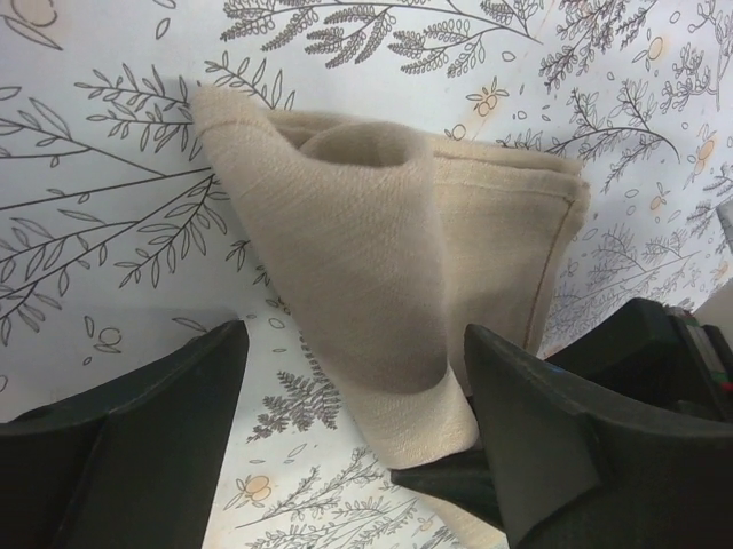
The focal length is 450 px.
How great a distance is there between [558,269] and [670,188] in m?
0.092

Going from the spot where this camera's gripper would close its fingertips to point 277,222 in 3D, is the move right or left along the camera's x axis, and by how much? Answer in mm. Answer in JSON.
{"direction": "left", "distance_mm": 19}

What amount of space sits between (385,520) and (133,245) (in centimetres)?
21.8

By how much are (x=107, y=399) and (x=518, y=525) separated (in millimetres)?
90

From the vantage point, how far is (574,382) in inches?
3.65

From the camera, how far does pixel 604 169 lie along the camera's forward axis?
212 mm

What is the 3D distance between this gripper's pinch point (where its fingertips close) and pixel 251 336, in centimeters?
3.6

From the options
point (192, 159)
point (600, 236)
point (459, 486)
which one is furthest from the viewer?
point (600, 236)

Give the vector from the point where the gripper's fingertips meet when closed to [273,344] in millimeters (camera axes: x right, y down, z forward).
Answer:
(-29, 6, 12)

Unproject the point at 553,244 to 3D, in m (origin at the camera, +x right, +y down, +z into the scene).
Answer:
(0.093, -0.016, 0.211)

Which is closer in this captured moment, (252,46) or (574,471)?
(574,471)

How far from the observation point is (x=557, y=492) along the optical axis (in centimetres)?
8.0

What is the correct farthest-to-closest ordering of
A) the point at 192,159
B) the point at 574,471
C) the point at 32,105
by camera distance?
the point at 192,159
the point at 32,105
the point at 574,471

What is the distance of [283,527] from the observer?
0.214m

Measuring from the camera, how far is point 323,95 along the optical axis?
13.0 cm

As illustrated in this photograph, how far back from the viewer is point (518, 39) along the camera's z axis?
154mm

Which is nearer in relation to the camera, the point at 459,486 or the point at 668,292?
the point at 459,486

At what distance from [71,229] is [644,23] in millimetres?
222

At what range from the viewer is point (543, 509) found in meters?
0.086

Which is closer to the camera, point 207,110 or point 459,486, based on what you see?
point 207,110

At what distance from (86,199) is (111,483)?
0.073 meters

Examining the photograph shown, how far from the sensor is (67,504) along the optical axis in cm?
6.1

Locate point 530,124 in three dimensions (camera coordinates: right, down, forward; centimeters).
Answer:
(6.8, -6.1, 17.5)

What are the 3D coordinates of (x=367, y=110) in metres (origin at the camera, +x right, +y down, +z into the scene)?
(0.003, -0.052, 0.139)

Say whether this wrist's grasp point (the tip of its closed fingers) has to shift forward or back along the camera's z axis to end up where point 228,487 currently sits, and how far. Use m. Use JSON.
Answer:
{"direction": "forward", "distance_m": 0.034}

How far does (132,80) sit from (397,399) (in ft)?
0.405

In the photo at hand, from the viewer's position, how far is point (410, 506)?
0.873 feet
